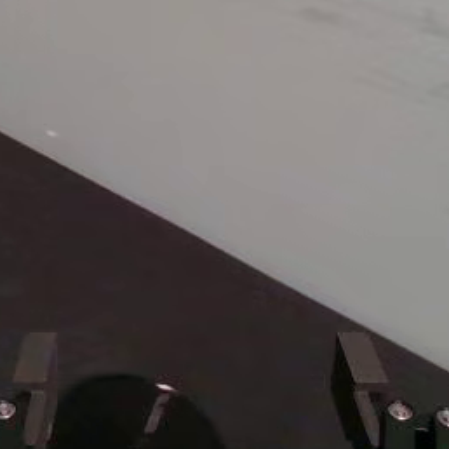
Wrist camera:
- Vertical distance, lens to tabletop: 24.2 centimetres
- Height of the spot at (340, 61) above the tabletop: 14.2 centimetres
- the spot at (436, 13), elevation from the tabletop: 18.7 centimetres
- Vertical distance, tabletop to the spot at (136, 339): 0.0 centimetres
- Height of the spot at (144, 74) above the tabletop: 8.2 centimetres
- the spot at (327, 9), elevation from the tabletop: 16.6 centimetres
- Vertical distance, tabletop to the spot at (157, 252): 0.0 centimetres
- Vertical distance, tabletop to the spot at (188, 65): 10.0 centimetres
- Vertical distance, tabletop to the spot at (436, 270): 5.0 centimetres
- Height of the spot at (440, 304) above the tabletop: 3.0 centimetres
